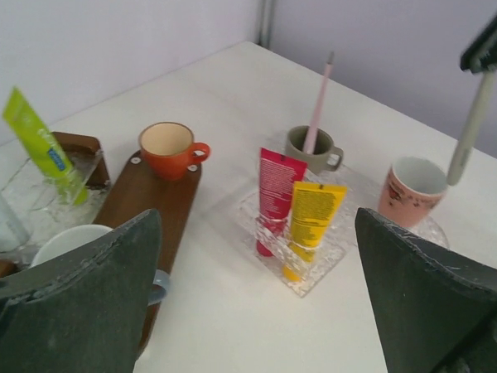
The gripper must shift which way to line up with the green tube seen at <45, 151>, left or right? Left.
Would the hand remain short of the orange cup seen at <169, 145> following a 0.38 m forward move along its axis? Nope.
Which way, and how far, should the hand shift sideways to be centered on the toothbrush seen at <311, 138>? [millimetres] Right by 71 mm.
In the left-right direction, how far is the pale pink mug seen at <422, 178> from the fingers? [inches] Right by 7.9 in.
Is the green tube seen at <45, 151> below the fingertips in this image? Nope.
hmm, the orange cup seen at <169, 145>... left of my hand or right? Left.
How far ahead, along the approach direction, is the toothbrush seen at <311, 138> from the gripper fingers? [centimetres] About 28.1 cm.
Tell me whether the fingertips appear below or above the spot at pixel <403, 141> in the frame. Below.
